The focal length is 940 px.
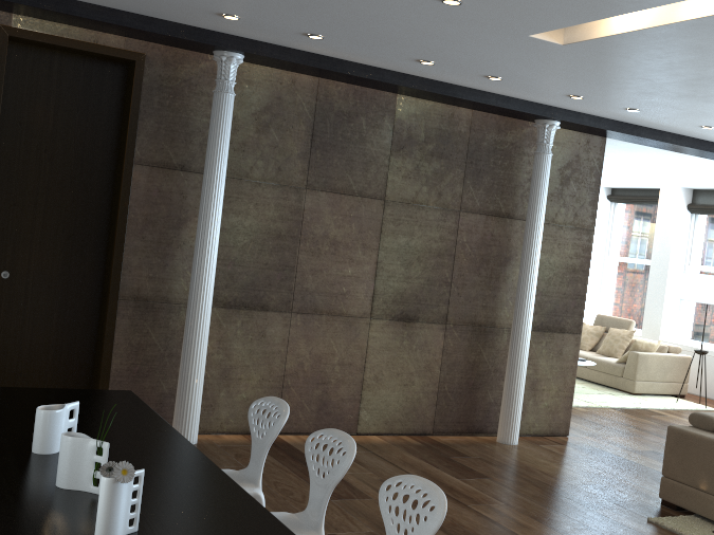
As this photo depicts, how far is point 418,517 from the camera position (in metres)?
5.77

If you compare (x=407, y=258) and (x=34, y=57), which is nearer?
(x=34, y=57)

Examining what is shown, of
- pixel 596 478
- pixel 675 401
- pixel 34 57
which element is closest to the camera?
pixel 34 57

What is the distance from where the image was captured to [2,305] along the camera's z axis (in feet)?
22.6

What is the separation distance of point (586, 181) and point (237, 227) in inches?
136

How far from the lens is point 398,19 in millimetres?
5621

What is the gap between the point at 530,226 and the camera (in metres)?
8.24

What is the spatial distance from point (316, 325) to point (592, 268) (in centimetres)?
900

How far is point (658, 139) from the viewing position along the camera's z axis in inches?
338

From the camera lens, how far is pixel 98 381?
276 inches

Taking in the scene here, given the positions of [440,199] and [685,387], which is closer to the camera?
[440,199]

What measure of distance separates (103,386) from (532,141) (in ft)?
14.1

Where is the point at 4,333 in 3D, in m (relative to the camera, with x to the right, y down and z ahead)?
(-2.53, 0.48, 6.90)

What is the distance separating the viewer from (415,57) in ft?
22.0

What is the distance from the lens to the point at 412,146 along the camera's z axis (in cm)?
795

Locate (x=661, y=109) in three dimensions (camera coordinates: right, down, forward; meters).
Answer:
(2.47, -1.28, 7.50)

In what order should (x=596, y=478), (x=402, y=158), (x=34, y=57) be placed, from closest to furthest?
(x=34, y=57) < (x=596, y=478) < (x=402, y=158)

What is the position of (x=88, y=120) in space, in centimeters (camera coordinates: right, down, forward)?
(-197, -109, 703)

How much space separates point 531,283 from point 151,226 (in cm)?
332

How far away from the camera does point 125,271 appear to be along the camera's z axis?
7.00 m

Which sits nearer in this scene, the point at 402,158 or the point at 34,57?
the point at 34,57

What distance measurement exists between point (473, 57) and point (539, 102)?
1.65 meters

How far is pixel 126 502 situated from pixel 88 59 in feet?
16.3
